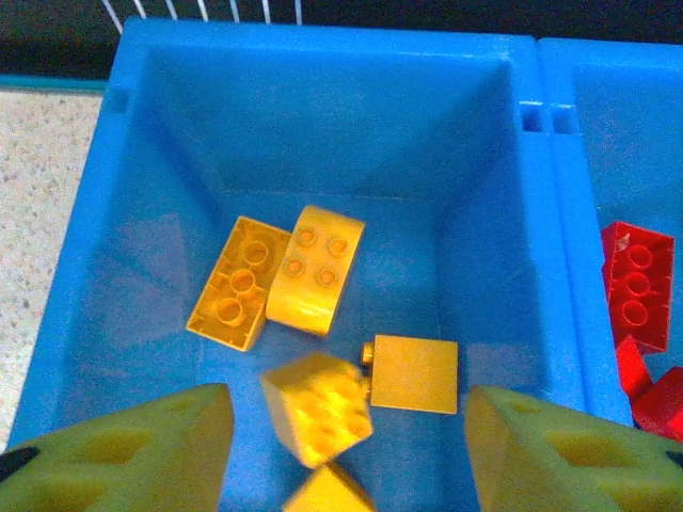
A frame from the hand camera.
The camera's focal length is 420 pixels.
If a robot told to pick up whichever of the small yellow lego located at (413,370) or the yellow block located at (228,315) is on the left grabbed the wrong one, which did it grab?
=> The small yellow lego.
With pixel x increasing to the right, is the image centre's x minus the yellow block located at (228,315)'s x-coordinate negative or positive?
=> Positive.
